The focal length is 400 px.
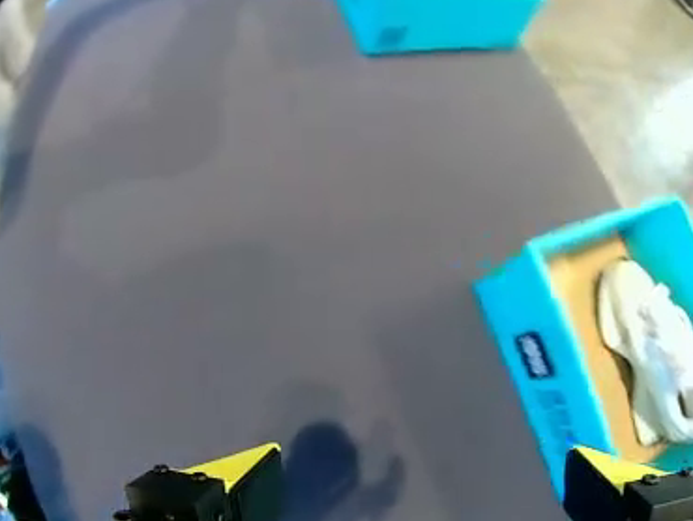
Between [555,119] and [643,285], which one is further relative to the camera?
[555,119]

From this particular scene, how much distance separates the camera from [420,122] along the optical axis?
54.7 cm

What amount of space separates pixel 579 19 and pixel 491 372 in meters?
2.887

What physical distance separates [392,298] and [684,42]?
451.9 centimetres

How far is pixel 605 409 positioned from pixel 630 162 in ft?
6.042

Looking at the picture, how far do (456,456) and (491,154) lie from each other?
42.1 centimetres

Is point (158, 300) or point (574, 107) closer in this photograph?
point (158, 300)

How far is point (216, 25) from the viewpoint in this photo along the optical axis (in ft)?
1.924

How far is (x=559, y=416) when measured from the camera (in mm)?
353

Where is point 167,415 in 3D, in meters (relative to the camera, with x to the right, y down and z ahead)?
(-0.209, 0.163, 0.388)

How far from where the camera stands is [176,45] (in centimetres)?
56.4

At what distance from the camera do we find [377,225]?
0.485 metres

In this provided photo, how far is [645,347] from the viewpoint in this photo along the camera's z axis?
15.42 inches

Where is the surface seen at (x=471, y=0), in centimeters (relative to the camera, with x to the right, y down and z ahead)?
(16.7, -41.4, 49.9)

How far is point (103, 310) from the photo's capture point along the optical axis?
0.419 m

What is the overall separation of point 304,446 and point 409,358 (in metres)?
0.156

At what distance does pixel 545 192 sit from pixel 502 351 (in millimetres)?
262

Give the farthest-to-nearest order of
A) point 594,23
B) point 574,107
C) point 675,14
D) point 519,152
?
point 675,14
point 594,23
point 574,107
point 519,152

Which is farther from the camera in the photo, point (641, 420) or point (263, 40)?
point (263, 40)

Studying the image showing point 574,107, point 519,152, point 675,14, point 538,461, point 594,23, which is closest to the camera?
point 538,461

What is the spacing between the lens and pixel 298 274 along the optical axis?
1.495 ft

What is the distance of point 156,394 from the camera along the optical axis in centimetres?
39.5

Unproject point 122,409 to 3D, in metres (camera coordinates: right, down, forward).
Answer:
(-0.270, 0.158, 0.384)
